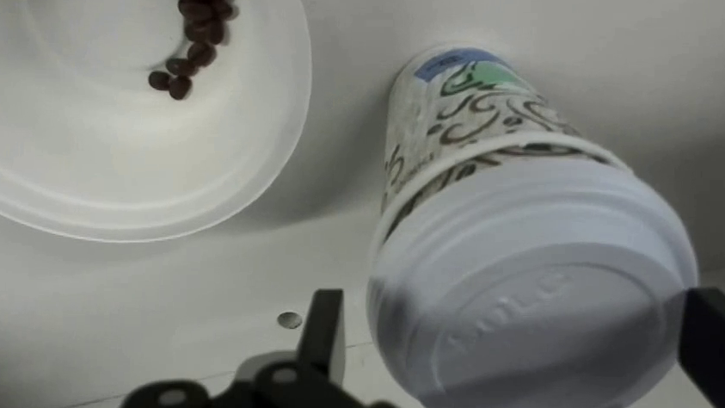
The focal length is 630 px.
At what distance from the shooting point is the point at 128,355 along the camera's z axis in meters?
0.378

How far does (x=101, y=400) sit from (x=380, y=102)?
0.268 m

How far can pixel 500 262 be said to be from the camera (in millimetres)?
139

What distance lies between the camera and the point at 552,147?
0.505ft

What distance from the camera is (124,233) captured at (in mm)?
257

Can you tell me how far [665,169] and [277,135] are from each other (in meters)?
0.194

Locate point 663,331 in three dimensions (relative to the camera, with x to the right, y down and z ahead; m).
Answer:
(0.077, 0.033, 0.157)

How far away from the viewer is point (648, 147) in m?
0.298

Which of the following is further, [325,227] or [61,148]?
[325,227]

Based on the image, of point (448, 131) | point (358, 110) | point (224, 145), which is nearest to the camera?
point (448, 131)

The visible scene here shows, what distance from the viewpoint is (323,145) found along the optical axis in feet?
0.975

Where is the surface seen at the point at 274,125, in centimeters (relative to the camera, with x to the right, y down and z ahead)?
(-3.2, -2.9, 23.6)

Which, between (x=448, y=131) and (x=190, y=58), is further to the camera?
(x=190, y=58)

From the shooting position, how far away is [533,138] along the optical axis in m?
0.158

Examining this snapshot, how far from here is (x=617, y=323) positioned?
15.3 cm

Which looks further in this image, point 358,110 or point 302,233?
point 302,233

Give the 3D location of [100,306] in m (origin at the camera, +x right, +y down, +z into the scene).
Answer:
(-0.145, 0.057, 0.356)

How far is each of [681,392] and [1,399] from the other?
0.393 m

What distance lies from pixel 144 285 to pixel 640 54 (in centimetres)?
27.3

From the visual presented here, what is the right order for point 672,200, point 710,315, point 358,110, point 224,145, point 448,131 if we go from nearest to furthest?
point 710,315 < point 448,131 < point 224,145 < point 358,110 < point 672,200

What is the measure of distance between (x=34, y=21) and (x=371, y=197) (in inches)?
6.29

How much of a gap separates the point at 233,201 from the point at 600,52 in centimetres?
16.8

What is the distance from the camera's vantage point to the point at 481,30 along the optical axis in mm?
266
